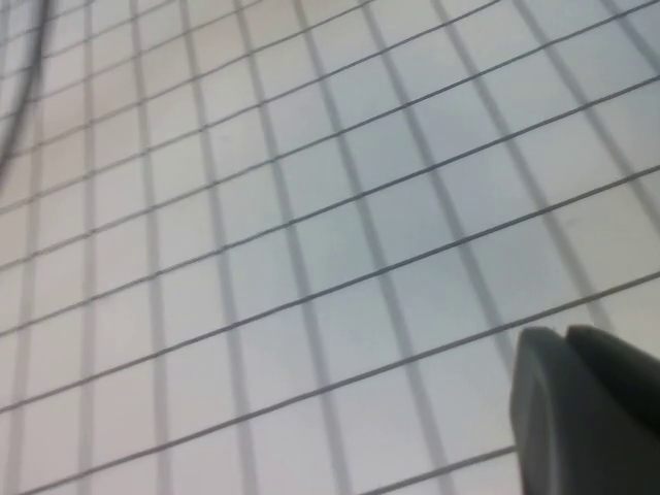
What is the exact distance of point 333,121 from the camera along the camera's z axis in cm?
38.3

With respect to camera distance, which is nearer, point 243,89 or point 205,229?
point 205,229

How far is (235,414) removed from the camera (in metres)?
0.301

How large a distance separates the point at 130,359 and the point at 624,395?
28.8 cm

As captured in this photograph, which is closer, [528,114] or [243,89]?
[528,114]

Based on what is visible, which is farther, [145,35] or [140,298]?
[145,35]

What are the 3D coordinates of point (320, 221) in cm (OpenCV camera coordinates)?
(-0.1, -1.9, 34.6)

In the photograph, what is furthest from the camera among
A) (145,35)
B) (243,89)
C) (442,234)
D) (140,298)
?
(145,35)

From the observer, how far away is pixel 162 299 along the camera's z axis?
35.1cm

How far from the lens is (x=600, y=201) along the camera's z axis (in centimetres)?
30.3

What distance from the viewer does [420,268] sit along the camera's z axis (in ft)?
1.025

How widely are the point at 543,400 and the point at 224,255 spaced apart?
27.3 cm

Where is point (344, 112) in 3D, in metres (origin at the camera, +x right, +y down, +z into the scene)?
(0.014, -0.087, 0.384)

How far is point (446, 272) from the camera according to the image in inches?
12.09

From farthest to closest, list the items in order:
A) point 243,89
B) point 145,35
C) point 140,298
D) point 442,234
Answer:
1. point 145,35
2. point 243,89
3. point 140,298
4. point 442,234

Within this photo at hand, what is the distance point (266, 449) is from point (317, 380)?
1.53 inches

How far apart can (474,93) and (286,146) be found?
116 millimetres

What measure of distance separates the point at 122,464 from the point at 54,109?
29.0 centimetres

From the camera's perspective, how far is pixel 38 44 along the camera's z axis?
0.528m

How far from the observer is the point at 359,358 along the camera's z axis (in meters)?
0.297

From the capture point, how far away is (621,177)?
12.05 inches

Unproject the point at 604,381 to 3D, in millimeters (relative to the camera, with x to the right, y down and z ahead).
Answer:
(42, 19, 93)

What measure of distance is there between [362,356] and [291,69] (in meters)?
0.215
